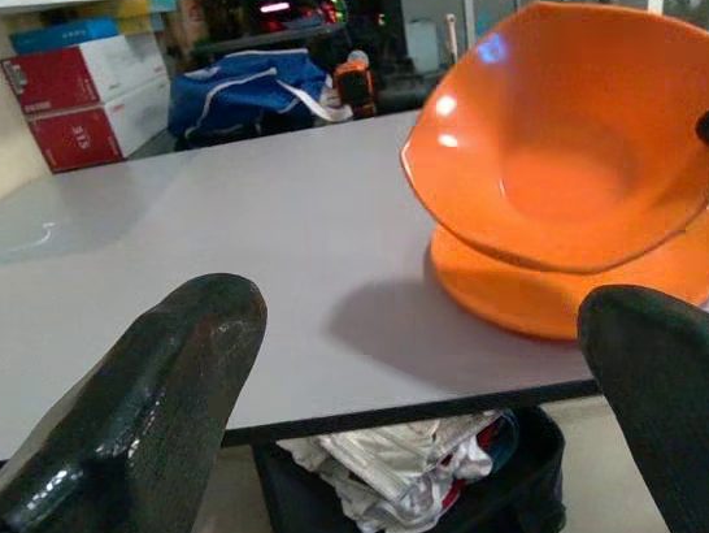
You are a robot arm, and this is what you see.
- closer to viewer pixel (x=386, y=248) vs pixel (x=231, y=100): pixel (x=386, y=248)
- depth at pixel (x=92, y=105): 0.946 meters
- measured depth of pixel (x=301, y=70): 1.037 meters
